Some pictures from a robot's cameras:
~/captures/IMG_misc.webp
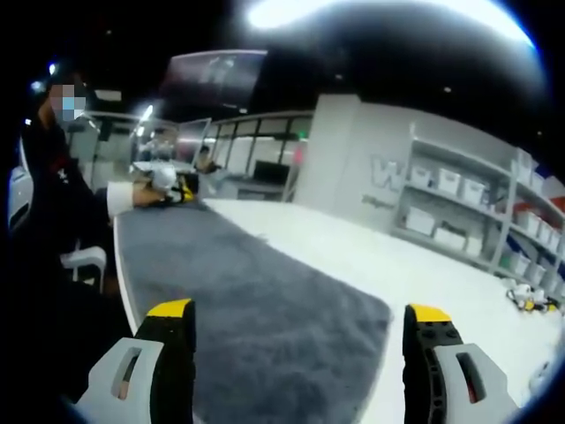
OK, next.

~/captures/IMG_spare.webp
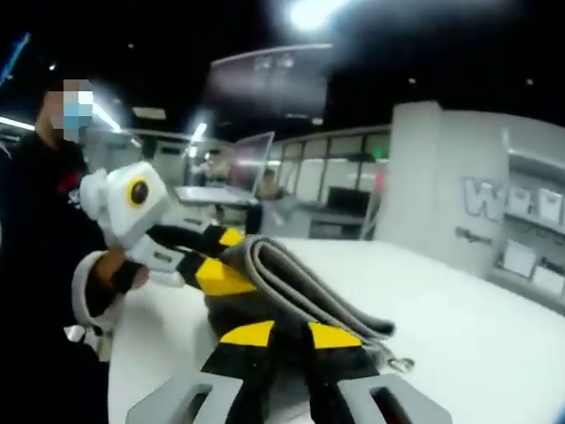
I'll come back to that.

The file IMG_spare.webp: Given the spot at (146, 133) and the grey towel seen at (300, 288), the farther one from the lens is the spot at (146, 133).
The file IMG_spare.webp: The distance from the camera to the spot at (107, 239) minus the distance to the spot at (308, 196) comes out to -16.3 ft.
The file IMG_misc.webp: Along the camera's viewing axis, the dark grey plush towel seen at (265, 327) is 0.6 ft out.
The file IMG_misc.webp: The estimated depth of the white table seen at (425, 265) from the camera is 1.9 ft.
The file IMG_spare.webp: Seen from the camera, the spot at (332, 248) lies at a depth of 2.7 ft.
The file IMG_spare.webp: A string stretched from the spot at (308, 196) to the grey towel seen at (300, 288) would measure 16.5 ft.
